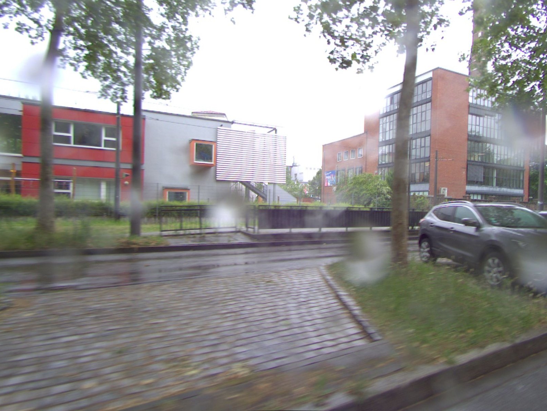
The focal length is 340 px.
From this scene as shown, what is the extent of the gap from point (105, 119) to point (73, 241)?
16.8m

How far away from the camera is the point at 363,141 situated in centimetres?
5203

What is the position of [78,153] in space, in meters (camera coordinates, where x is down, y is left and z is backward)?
(-3.26, 12.80, -22.88)

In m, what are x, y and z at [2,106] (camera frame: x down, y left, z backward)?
(-6.18, 17.56, -22.85)

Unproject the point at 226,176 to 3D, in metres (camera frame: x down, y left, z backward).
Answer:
(-2.22, 3.77, -27.24)

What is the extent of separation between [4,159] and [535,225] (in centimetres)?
2814

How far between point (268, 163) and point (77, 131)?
14.7 metres

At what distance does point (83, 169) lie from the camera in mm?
22945

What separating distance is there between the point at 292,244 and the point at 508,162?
46406 mm

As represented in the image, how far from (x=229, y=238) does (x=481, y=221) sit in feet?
24.5

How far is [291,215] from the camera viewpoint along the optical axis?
1328 centimetres

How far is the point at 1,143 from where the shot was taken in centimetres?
2281

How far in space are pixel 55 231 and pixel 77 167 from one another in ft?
50.6

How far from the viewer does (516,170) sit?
153ft

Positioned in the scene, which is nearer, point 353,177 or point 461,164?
point 353,177

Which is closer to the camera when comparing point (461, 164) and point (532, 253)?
point (532, 253)

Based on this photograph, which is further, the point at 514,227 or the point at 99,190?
the point at 99,190

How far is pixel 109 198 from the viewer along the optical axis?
19382 mm

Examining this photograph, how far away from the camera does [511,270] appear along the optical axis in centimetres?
550

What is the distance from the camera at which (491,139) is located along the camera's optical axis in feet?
144

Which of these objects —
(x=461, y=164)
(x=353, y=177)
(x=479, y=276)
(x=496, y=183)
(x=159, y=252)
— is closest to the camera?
(x=479, y=276)

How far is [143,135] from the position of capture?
24.8 meters

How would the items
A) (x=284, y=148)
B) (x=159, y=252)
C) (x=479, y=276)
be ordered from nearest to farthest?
(x=479, y=276) → (x=159, y=252) → (x=284, y=148)
